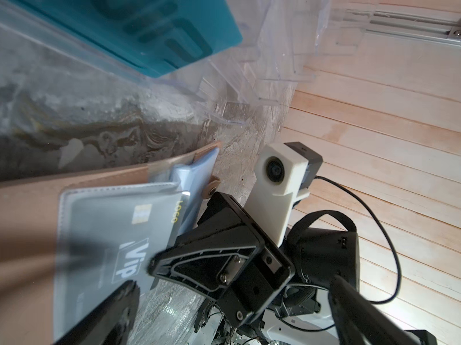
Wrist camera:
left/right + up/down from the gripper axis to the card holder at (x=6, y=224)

I'd say 7.7 cm left and 4.5 cm up.

